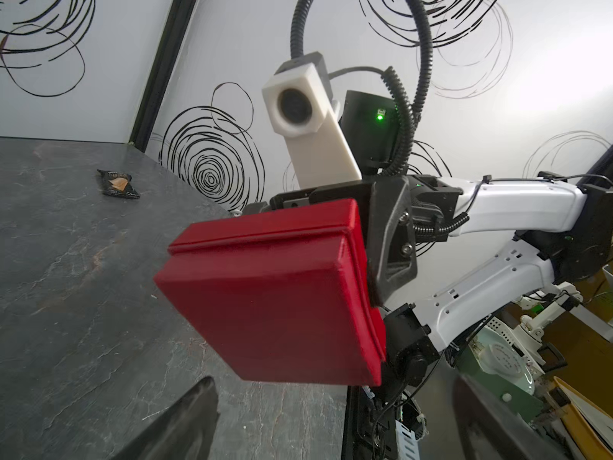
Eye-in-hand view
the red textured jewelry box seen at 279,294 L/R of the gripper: Left.
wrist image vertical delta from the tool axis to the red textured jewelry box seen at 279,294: Up by 3 cm.
